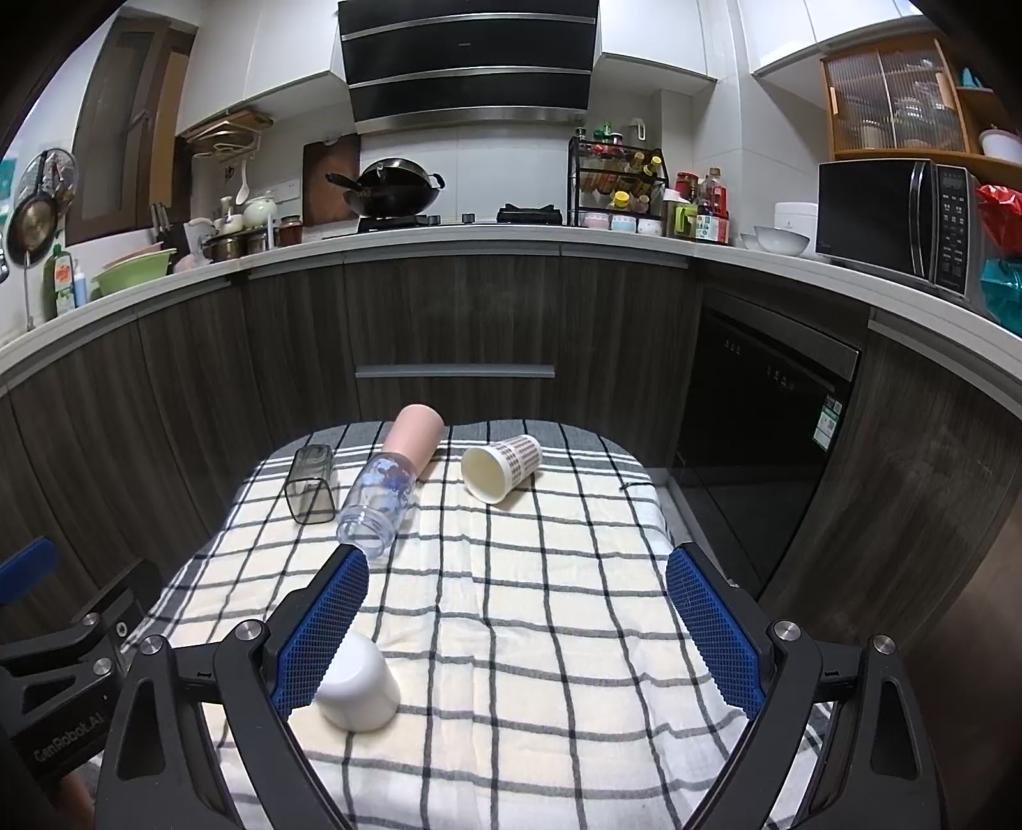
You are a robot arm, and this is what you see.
### Is the cloth at (x=559, y=693) at a larger or smaller distance from the camera than the paper cup at (x=491, y=471)? Choose farther or closer.
a. farther b. closer
b

### Considering only the image's vertical axis, to reach the paper cup at (x=491, y=471), which way does the cloth at (x=559, y=693) need to move?
a. down b. up
b

### Is the width of the paper cup at (x=491, y=471) greater than 10 cm?
a. Yes b. No
b

